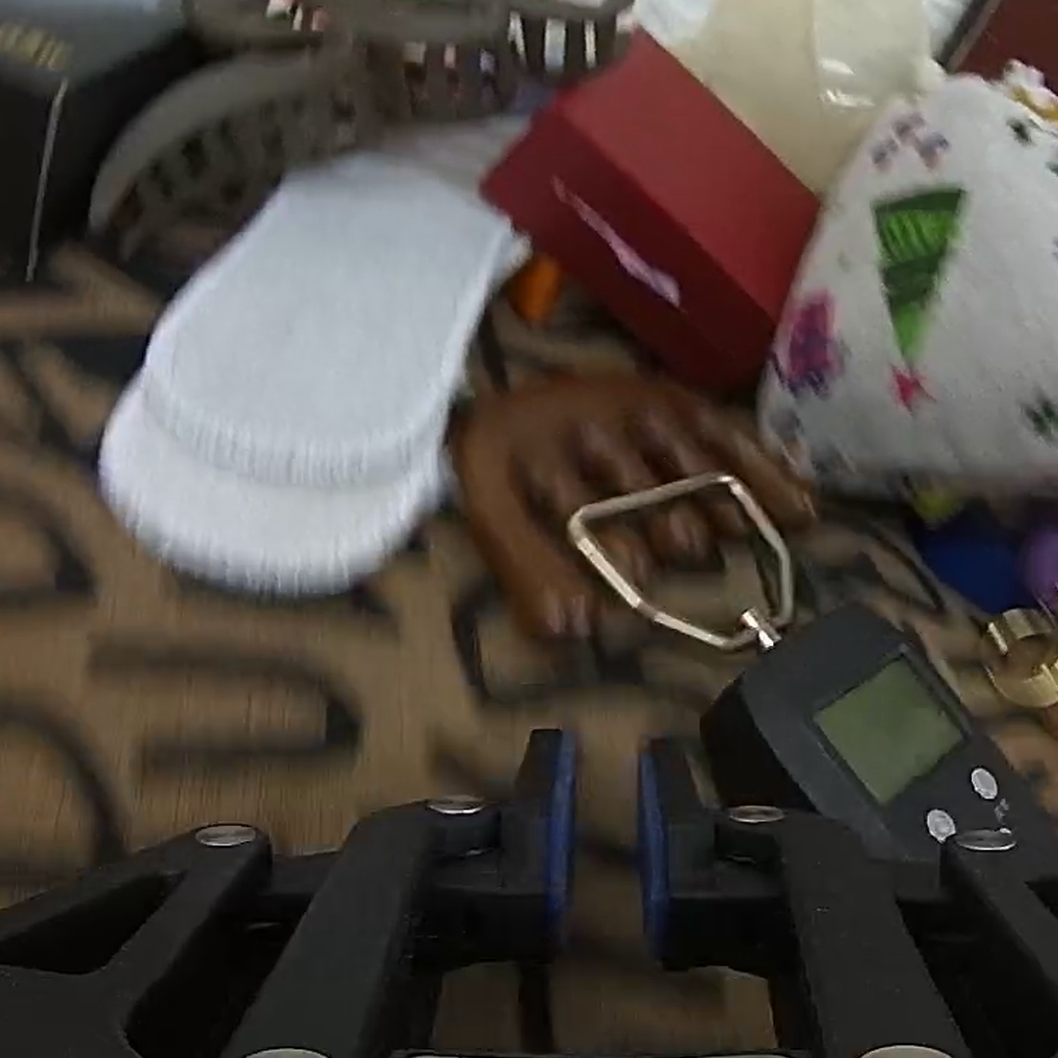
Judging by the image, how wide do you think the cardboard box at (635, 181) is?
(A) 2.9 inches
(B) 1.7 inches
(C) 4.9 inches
A
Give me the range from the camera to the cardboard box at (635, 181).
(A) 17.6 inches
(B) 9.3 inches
B
